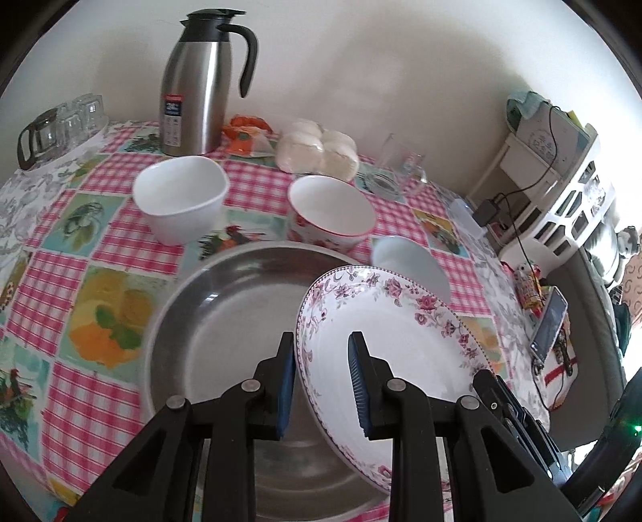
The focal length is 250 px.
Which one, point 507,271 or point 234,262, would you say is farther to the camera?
point 507,271

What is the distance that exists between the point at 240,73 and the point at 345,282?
543mm

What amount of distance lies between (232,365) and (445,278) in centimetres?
26.6

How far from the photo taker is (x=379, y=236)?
0.376 meters

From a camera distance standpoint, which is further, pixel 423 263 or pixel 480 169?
pixel 480 169

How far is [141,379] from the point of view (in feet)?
0.404

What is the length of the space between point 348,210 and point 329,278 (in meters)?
0.186

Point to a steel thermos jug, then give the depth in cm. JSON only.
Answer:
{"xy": [200, 80], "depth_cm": 26.1}

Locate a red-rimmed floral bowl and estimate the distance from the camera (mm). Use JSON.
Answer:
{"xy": [330, 210], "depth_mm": 330}

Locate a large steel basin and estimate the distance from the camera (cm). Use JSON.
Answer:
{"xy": [224, 321], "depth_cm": 19.3}

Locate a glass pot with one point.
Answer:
(43, 133)

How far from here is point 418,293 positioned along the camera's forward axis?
0.209m

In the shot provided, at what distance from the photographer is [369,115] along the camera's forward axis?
51.0 cm

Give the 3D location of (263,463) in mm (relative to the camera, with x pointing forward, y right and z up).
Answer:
(142, -43, -140)

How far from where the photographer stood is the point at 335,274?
17.2cm

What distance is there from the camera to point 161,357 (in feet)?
0.476

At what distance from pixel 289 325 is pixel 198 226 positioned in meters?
0.147

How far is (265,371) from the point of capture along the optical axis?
0.088m

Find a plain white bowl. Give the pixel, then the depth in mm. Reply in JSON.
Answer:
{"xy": [181, 196], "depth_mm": 284}

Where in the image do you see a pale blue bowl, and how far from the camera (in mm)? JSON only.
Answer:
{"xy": [409, 264], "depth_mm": 309}

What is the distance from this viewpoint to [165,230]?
0.717ft

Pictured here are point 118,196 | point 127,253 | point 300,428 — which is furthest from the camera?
point 118,196

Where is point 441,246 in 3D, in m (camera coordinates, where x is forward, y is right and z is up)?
(0.425, 0.230, 0.057)
